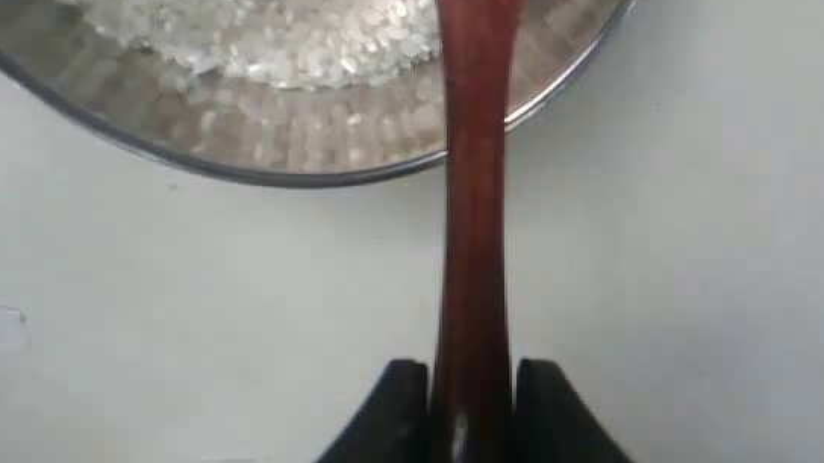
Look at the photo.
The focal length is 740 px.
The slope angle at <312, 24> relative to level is 5°.
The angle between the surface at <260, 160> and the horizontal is 79°.
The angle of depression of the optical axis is 54°.
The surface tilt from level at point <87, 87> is 90°.
